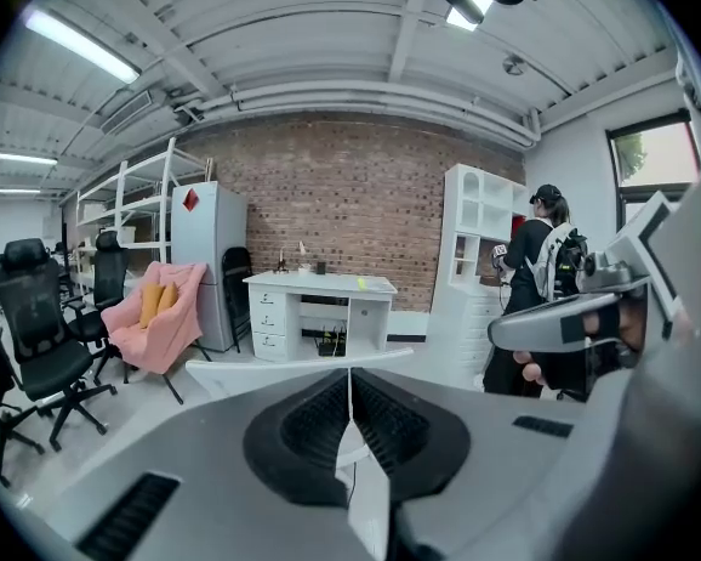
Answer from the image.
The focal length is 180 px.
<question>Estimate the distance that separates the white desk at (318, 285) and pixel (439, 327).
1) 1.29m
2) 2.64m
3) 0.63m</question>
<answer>1</answer>
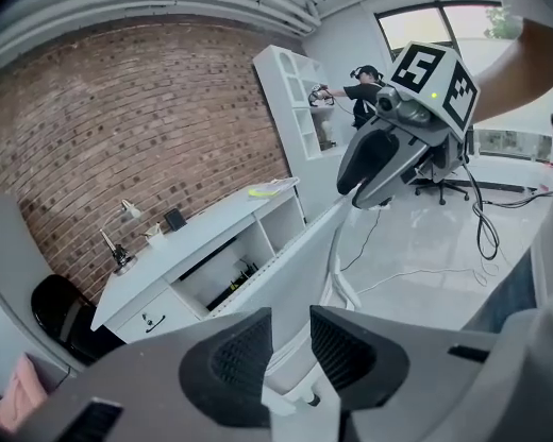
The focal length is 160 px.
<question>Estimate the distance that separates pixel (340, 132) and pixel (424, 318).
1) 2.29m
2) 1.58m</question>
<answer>1</answer>
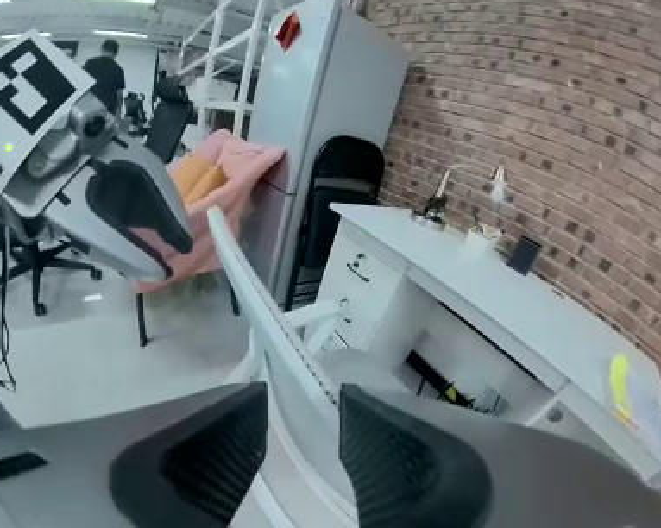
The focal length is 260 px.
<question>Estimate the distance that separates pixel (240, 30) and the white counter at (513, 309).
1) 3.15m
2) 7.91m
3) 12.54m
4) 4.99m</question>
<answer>1</answer>
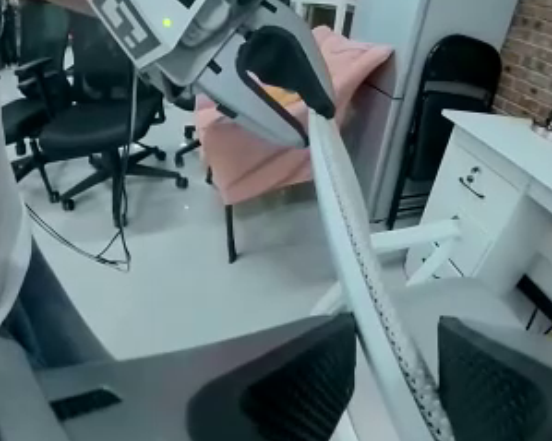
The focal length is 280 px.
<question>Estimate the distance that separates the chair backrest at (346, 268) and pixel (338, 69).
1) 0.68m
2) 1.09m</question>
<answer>2</answer>
